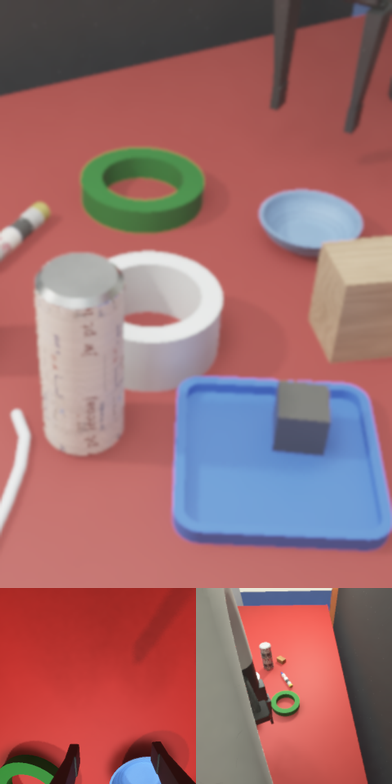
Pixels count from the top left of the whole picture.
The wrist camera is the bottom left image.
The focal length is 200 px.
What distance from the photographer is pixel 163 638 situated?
23.6cm

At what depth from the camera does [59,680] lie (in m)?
0.250

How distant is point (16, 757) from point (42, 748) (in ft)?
0.141

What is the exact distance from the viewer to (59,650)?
24.4 centimetres

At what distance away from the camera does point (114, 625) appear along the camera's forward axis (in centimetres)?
23.6

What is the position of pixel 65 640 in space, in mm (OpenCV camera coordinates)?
(-40, -55, 242)

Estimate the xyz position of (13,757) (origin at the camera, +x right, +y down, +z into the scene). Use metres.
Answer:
(-0.126, 0.106, 0.271)

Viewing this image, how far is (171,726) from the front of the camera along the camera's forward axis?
253 millimetres

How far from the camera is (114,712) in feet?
0.830

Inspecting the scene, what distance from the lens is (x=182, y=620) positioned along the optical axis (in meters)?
0.231

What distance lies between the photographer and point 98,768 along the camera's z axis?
0.267 m
